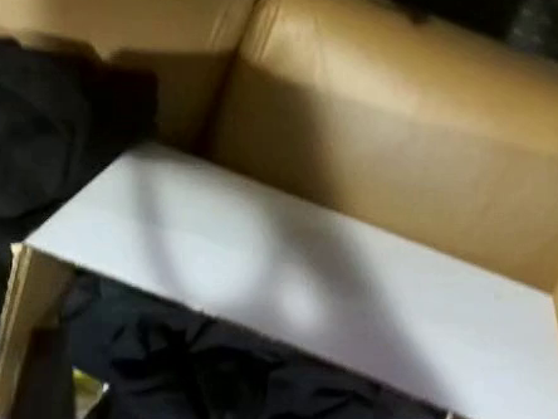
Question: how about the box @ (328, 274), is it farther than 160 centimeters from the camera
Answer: no

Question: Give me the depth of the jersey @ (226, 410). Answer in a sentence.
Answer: The camera sees the jersey @ (226, 410) at a depth of 66.0 centimeters.

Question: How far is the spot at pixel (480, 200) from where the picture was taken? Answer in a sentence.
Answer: The range from the camera to the spot at pixel (480, 200) is 85.1 centimeters.

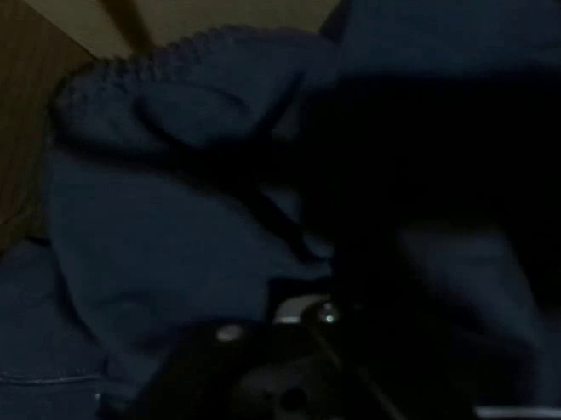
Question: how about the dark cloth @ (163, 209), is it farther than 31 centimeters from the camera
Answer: no

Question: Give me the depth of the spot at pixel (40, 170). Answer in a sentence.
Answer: The camera sees the spot at pixel (40, 170) at a depth of 26.0 centimeters.

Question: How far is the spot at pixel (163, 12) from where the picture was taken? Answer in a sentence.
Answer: The range from the camera to the spot at pixel (163, 12) is 22.8 centimeters.

